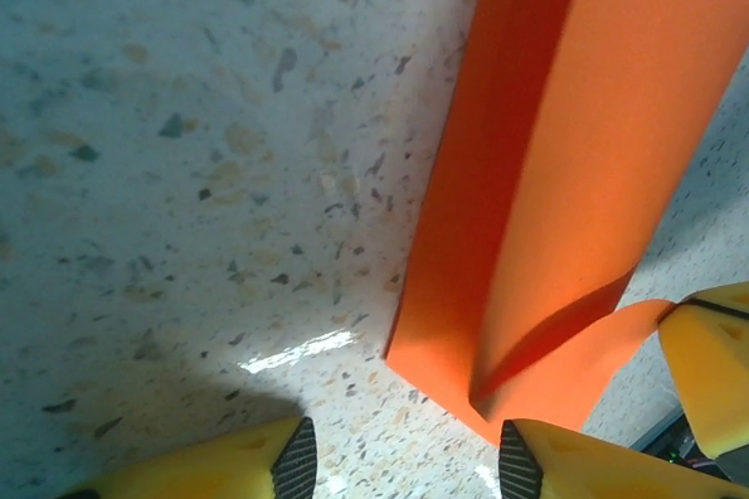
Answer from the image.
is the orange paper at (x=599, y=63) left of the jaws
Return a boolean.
False
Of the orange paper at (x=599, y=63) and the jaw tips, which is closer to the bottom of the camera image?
The jaw tips are nearer the bottom of the camera image than the orange paper at (x=599, y=63).
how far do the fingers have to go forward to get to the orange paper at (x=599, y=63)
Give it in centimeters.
It's 2.3 cm.
